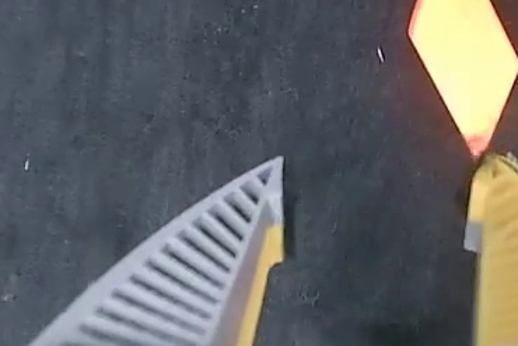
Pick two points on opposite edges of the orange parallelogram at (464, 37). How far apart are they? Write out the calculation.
Actual size ≈ 2.6 cm
Edges: (420, 59), (500, 20)
Apparent size = √((500 - 420)² + (59 - 20)²) = 89 px
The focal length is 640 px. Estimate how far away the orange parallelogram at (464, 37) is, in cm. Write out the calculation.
Distance from the camera = focal length · actual size / apparent size = 640 · 2.6 / 89 = 18.7 cm
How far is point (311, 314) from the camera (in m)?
0.23
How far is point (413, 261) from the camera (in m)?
0.22
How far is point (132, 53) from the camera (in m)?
0.19
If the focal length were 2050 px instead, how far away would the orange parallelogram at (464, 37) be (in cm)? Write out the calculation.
Distance from the camera = focal length · actual size / apparent size = 2050 · 2.6 / 89 = 59.9 cm
